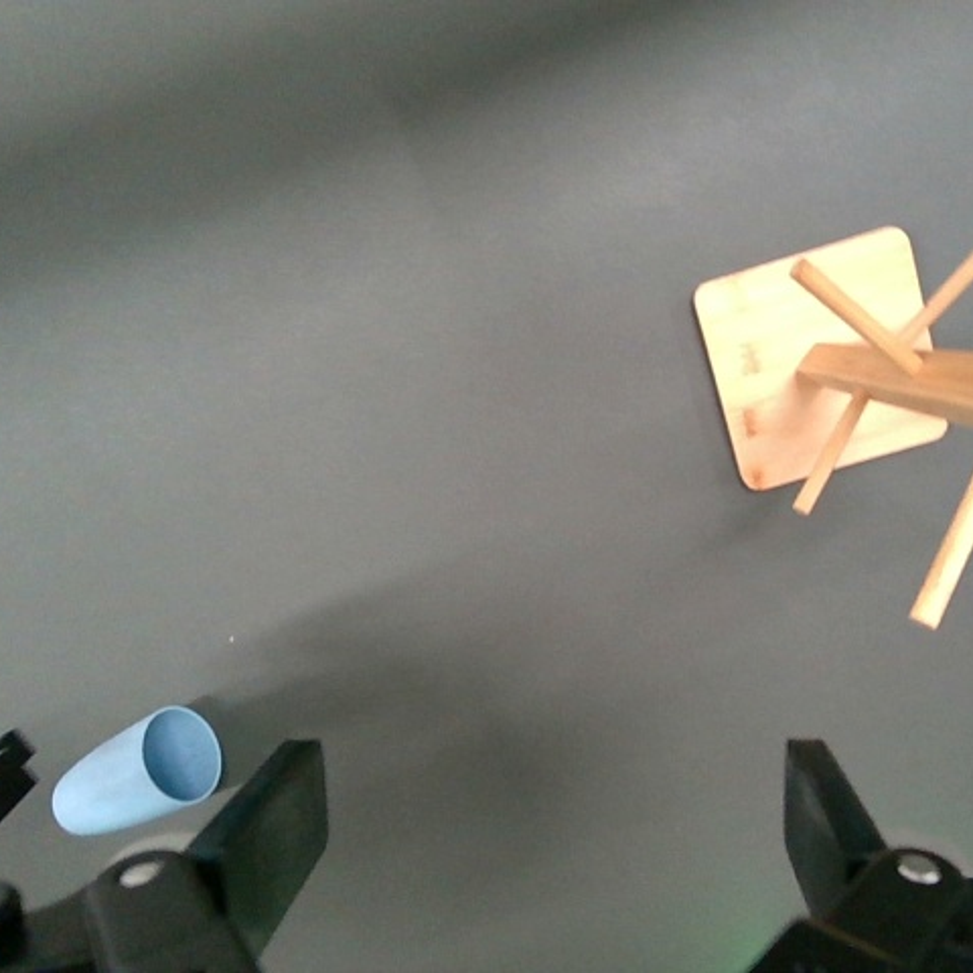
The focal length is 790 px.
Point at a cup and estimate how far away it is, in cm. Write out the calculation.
Position in the image: (161, 765)
Opposite edges: (115, 736), (156, 818)
Apparent span = √((156 − 115)² + (818 − 736)²) = 92 px
Real span ≈ 6.9 cm
Depth = focal length × real span ÷ apparent span = 790 × 6.9 ÷ 92 = 59.2 cm
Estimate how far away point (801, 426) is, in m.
0.591
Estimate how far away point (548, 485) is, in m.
0.609
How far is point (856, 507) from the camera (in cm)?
61.2
